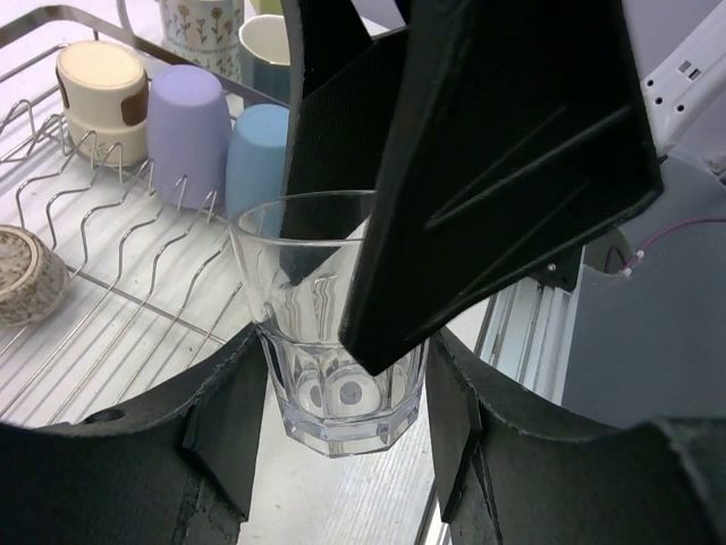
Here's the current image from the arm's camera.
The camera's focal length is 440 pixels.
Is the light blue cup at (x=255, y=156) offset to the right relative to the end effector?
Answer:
No
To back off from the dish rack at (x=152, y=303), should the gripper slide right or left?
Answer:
Right
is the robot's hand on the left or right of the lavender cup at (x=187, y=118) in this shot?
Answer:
Right
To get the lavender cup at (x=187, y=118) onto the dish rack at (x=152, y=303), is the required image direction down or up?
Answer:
Down
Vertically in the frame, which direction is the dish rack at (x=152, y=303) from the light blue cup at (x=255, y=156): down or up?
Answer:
Down
